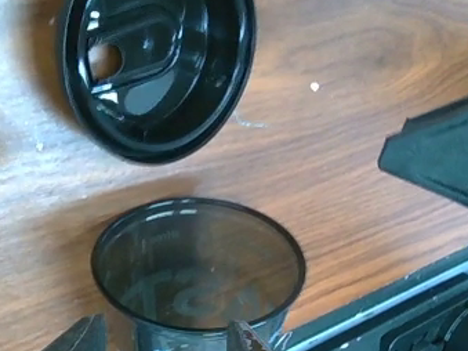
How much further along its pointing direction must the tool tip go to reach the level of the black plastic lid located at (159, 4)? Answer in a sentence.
Looking down the gripper's axis, the fingertips are behind the black plastic lid located at (159, 4) by 12.8 cm.

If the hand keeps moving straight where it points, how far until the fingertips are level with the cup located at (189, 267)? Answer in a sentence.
Along the tool axis, the cup located at (189, 267) sits beyond the tool tip by 6.1 cm.

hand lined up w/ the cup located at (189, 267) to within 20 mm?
Nope.

